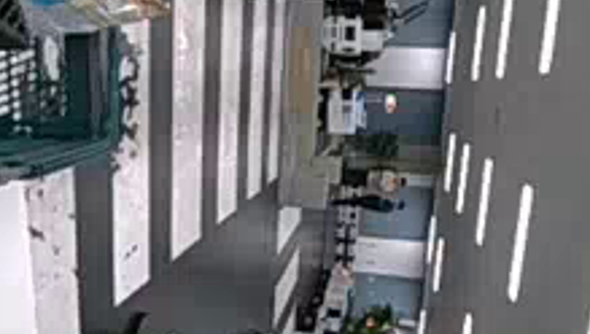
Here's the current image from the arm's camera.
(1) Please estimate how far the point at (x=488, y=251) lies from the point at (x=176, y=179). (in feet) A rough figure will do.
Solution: 19 feet
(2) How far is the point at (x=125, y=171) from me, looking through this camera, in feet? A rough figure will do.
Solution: 9 feet
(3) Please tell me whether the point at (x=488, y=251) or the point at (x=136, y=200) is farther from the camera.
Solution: The point at (x=488, y=251)
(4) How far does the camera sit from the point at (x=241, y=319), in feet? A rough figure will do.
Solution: 17 feet
